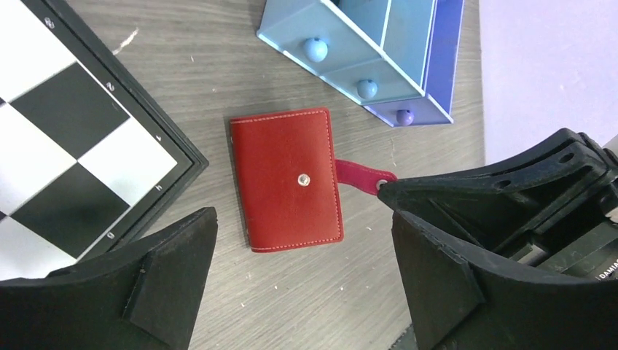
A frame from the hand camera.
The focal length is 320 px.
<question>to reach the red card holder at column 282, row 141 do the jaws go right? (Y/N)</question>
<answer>N</answer>
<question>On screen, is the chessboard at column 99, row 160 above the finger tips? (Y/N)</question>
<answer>Y</answer>
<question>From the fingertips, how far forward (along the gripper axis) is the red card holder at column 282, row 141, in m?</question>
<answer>0.088 metres</answer>
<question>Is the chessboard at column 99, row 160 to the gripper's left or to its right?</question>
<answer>left</answer>
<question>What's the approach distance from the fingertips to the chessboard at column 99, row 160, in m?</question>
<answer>0.029 metres</answer>
